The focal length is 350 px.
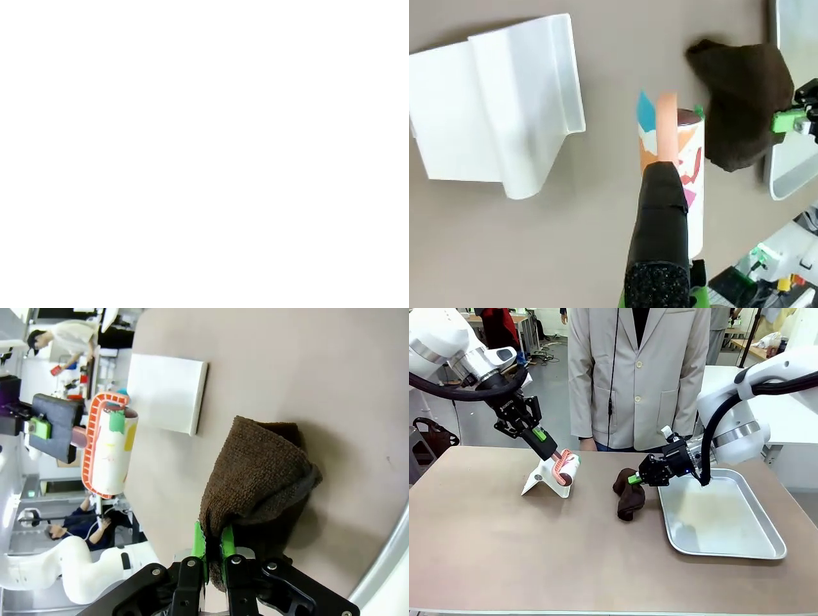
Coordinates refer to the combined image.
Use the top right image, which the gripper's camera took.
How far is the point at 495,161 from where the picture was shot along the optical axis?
23.6cm

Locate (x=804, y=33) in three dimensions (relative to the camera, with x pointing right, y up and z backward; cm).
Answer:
(30.7, 20.0, -49.5)

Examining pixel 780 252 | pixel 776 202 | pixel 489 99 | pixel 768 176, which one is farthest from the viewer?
pixel 780 252

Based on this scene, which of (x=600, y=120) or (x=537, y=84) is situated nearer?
(x=537, y=84)

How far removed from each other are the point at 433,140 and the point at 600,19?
0.592 feet

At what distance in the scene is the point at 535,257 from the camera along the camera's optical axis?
1.173ft

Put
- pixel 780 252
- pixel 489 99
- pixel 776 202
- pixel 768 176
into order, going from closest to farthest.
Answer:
pixel 489 99 → pixel 768 176 → pixel 776 202 → pixel 780 252

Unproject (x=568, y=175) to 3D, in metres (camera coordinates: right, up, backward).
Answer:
(-0.045, -0.021, -0.350)

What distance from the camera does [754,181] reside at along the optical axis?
535 mm

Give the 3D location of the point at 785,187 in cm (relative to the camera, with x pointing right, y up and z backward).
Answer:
(30.1, -5.5, -56.5)

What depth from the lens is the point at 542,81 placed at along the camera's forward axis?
0.252m

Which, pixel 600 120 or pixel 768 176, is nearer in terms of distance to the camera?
pixel 600 120

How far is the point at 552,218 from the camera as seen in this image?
0.355 meters

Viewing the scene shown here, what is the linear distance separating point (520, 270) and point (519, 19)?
24.9cm

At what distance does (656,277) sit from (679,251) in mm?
12

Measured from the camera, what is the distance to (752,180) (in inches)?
20.96

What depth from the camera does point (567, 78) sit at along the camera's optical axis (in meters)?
0.298

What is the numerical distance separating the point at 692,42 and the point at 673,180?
0.911 feet

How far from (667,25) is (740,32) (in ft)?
0.404

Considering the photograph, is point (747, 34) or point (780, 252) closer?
point (747, 34)

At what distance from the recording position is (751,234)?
584mm

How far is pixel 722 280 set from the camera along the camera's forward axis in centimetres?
81.3

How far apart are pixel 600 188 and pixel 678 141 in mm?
191
